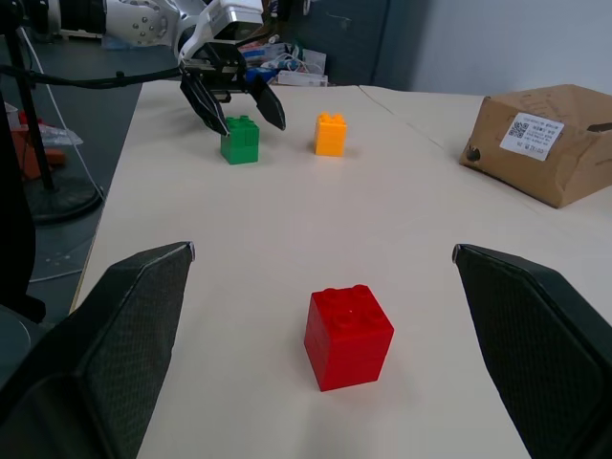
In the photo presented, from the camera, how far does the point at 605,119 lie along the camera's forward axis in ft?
1.562

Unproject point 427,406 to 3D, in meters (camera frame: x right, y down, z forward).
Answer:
(0.060, 0.083, 0.173)

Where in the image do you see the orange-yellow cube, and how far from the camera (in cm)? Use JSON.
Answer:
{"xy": [329, 133], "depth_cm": 40.4}

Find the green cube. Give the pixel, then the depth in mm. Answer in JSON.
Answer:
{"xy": [239, 140], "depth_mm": 362}

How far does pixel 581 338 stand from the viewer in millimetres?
58

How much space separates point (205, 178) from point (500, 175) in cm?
31.3

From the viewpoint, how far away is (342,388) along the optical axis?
0.585ft

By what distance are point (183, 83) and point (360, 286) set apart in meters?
0.308

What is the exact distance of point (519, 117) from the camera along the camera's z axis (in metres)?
0.385

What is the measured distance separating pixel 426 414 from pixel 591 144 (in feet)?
1.035

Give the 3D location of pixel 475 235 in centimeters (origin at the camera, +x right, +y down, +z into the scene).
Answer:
(14.6, 0.6, 31.0)

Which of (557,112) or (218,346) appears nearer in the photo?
(218,346)

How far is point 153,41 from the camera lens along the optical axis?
0.415 metres

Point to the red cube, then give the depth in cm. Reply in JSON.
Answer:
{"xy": [349, 338], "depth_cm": 15.8}

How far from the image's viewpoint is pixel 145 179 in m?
0.335

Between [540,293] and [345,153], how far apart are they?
378 millimetres

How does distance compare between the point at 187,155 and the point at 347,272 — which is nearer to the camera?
the point at 347,272

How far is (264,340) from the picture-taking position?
19.7 cm

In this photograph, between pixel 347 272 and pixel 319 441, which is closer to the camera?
pixel 319 441

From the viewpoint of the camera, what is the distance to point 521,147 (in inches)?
15.03
